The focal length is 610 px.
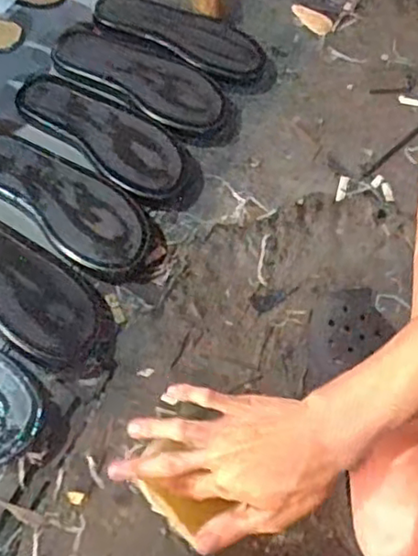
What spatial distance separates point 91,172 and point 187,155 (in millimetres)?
125

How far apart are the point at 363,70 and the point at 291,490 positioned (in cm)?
60.6

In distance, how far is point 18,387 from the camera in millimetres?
604

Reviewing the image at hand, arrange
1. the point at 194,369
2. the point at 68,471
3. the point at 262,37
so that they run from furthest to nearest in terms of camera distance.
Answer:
the point at 262,37 → the point at 194,369 → the point at 68,471

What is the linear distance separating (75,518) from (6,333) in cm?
18.5

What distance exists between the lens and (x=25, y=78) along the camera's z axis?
2.698 ft

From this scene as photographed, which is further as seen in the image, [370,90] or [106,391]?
[370,90]

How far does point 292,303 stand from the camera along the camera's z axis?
70.4 centimetres

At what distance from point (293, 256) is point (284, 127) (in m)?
0.203

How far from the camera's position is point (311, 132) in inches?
32.46

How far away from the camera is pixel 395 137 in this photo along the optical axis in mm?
816

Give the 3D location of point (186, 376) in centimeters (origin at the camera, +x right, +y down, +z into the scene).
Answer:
(-2.4, 10.2, 66.6)

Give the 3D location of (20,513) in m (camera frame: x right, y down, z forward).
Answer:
(-0.172, 0.212, 0.591)

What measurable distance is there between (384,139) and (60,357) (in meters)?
0.506

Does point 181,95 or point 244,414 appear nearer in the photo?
point 244,414

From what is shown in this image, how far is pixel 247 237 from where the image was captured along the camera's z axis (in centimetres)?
71.8

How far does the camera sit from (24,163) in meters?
0.727

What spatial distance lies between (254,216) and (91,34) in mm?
361

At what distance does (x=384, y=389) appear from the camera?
0.460 m

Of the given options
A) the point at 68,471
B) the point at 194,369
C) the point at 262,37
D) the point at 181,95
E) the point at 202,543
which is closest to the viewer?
the point at 202,543

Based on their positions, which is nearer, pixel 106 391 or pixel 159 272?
pixel 106 391

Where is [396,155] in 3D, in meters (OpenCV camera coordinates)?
(0.249, -0.163, 0.798)

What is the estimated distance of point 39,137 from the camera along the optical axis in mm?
763
